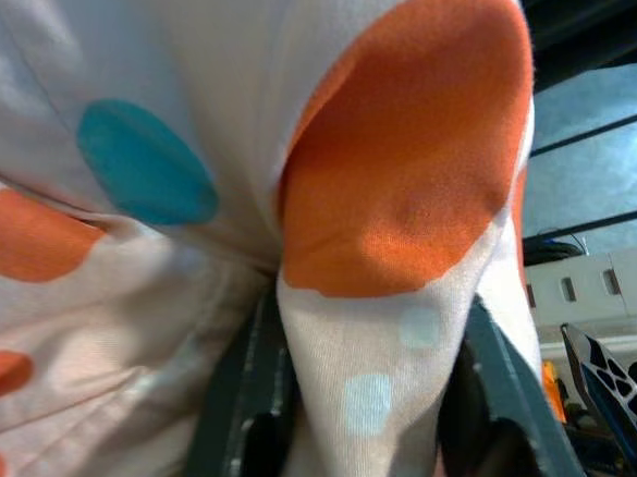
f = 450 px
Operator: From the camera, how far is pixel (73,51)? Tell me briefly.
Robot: Close to 74 mm.
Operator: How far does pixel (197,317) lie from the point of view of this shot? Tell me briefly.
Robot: 87 mm from the camera.
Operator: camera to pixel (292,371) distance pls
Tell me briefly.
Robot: Approximately 69 mm.
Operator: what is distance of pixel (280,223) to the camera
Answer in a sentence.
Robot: The depth is 75 mm.
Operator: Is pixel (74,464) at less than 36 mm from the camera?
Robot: no
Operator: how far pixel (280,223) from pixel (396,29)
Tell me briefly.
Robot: Roughly 35 mm.
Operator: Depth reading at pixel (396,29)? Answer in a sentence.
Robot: Pixel (396,29) sits about 58 mm away.
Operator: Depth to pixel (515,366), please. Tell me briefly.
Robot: Close to 67 mm.
